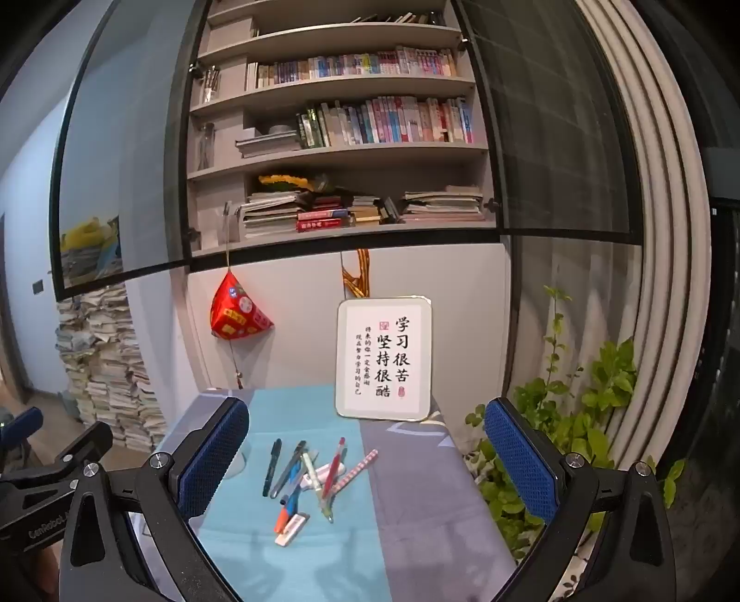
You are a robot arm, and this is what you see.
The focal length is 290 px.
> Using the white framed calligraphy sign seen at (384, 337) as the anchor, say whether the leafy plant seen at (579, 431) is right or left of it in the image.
Right.
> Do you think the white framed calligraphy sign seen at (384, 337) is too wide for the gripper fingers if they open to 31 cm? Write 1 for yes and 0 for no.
0
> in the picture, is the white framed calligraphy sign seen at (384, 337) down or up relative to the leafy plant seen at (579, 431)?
Up.
